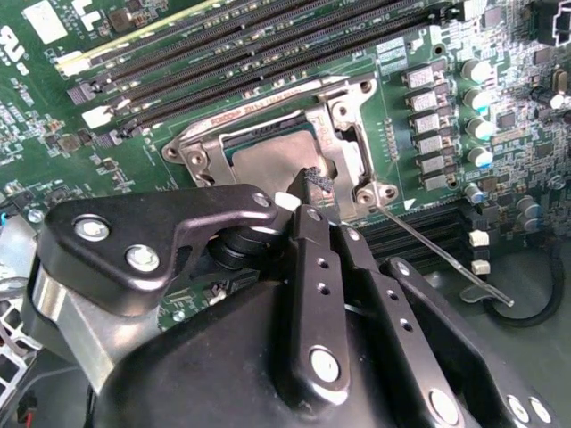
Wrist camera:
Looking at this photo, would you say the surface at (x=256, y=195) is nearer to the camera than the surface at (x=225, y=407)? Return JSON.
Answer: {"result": false}
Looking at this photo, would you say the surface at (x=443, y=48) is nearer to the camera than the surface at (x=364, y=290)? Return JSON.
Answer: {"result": false}
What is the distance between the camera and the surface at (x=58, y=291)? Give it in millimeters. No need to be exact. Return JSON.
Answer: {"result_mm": 68}
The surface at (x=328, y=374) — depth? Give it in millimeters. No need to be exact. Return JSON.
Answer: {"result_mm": 62}
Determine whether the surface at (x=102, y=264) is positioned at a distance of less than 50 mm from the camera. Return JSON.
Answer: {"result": false}
